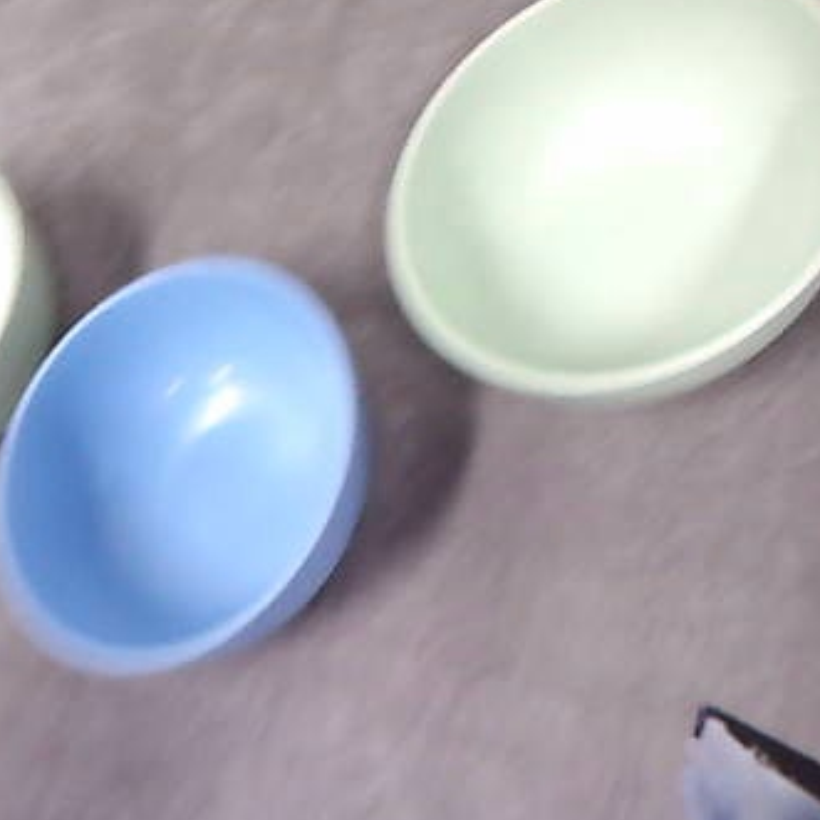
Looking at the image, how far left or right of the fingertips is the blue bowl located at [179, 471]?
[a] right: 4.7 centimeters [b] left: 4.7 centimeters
[b] left: 4.7 centimeters
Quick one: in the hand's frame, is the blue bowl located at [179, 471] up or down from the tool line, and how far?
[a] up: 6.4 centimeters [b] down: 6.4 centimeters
[b] down: 6.4 centimeters
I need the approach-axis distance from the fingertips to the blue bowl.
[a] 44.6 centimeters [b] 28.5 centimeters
[b] 28.5 centimeters
